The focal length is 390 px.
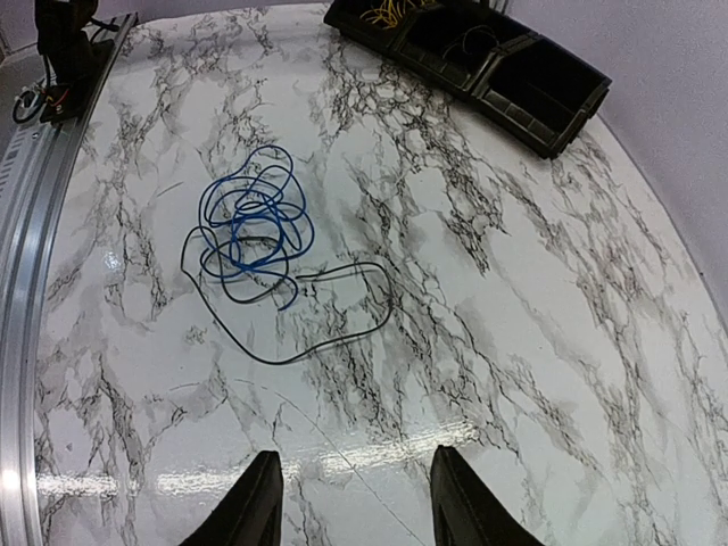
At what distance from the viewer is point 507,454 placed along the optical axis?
24.8cm

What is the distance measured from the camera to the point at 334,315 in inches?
11.43

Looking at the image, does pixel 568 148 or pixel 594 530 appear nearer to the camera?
pixel 594 530

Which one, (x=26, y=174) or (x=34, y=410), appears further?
(x=26, y=174)

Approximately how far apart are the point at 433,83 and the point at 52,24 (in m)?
0.488

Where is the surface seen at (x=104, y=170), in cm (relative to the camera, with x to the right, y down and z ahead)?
(-25.9, -10.3, 34.1)

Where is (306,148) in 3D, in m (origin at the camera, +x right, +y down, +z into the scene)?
(-0.048, -0.120, 0.375)

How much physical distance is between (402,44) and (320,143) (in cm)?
18.5

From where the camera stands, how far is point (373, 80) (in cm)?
45.0

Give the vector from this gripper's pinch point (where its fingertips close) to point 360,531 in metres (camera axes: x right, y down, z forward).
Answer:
(0.002, 0.117, 0.122)

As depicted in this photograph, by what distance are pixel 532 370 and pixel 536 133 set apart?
0.829ft

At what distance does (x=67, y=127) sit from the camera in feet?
1.218

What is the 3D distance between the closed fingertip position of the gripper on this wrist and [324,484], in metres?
0.163

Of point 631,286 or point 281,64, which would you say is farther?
point 281,64

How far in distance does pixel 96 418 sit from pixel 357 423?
19.1cm

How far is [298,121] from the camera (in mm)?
396

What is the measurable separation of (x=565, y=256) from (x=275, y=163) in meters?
0.294

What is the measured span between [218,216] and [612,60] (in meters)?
0.604

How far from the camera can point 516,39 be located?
0.410 meters

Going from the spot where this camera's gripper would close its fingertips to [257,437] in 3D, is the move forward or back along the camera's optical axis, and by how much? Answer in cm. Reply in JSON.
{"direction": "forward", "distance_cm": 14.7}

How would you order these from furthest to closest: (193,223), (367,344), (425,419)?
1. (193,223)
2. (367,344)
3. (425,419)

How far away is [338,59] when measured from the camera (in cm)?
46.9

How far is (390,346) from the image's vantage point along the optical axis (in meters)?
0.283

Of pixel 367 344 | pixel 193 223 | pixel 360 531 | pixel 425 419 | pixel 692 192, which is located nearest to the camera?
pixel 360 531

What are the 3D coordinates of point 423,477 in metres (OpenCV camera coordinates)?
(0.047, 0.140, 0.237)

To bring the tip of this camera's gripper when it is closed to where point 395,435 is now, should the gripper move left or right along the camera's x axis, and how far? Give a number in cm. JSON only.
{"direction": "right", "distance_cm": 2.6}

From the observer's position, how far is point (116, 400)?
237 millimetres
